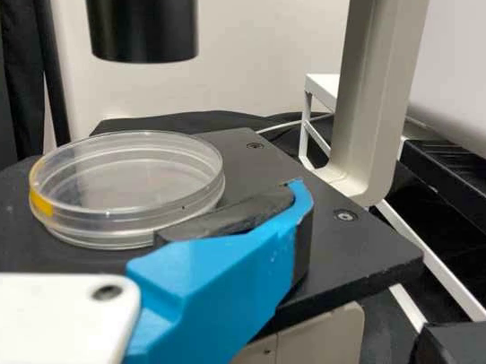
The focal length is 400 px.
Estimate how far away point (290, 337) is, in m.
0.204
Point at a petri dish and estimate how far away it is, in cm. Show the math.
Location: (106, 189)
Edge pixels: (30, 190), (223, 190)
Apparent size = 223 - 30 = 193 px
Real size ≈ 8.7 cm
Depth = focal length · real size / apparent size = 400 · 8.7 / 193 = 18.0 cm
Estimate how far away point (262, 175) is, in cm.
23.2
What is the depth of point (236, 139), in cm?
27.6
